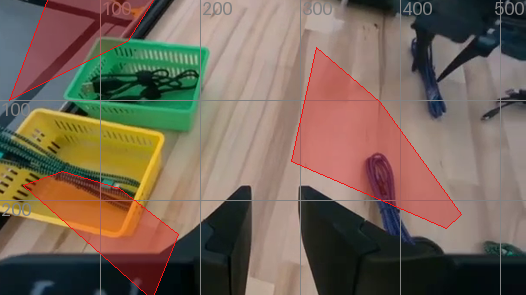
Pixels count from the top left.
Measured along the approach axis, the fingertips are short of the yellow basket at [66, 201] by 6.6 in.
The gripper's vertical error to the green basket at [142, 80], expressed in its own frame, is 0.7 in up.
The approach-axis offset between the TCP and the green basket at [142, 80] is 11.2 in.
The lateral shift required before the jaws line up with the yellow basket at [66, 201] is 8.4 in to the left.
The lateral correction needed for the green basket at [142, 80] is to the left.
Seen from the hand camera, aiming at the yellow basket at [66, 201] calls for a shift down.
